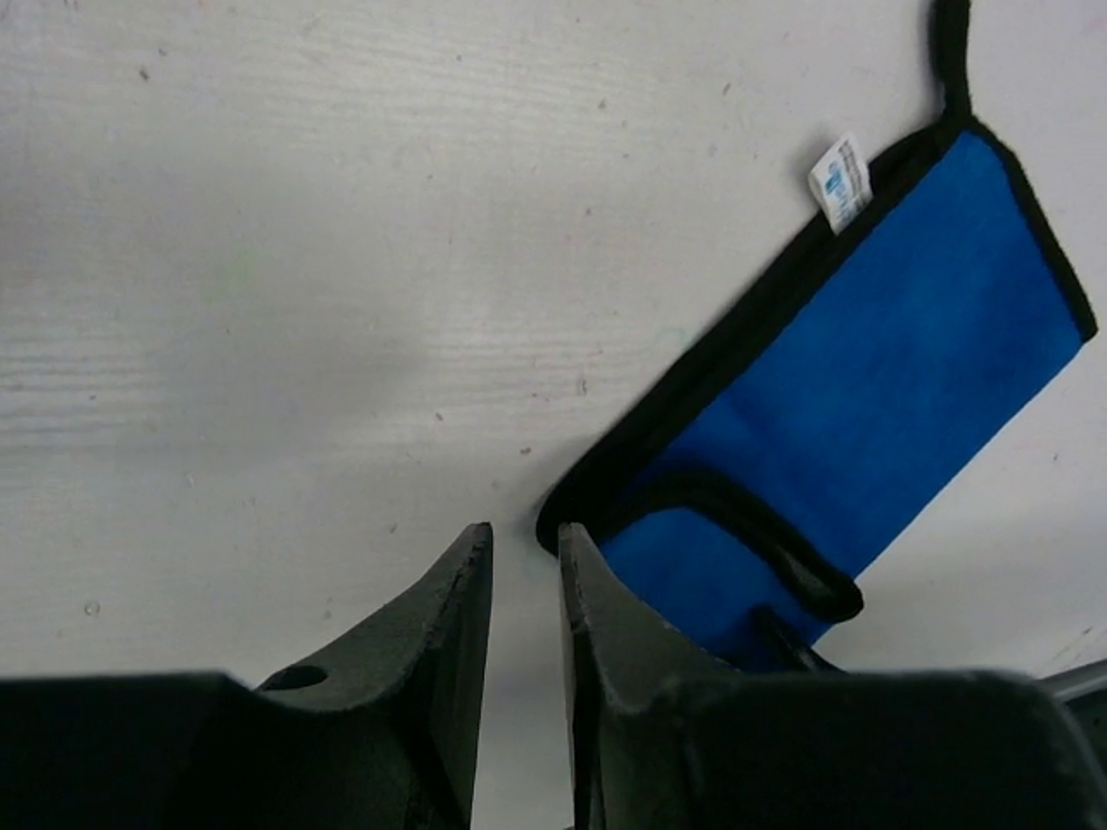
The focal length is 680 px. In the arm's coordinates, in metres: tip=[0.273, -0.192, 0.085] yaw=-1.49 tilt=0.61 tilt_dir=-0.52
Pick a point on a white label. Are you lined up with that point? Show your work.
White label: at (839, 177)
Where the gripper would land if it went straight down: (447, 419)
Offset right in the image: about 0.145 m
Offset up in the image: about 0.074 m
Image right, in the arm's axes = (cos(yaw), sin(yaw)) = (cos(-1.49), sin(-1.49)) = (0.081, -0.997)
Image up, in the arm's axes = (-sin(yaw), cos(yaw)) = (0.997, 0.081)
Move = offset right * image right + offset up * image up = 0.145 * (0.081, -0.997) + 0.074 * (0.997, 0.081) = (0.086, -0.139) m
New position = tip + move = (0.273, -0.192) + (0.086, -0.139) = (0.359, -0.331) m
Length of the move = sqrt(0.086^2 + (-0.139)^2) = 0.163 m
Lined up (within 0.02 m)? 0.163 >= 0.02, so no
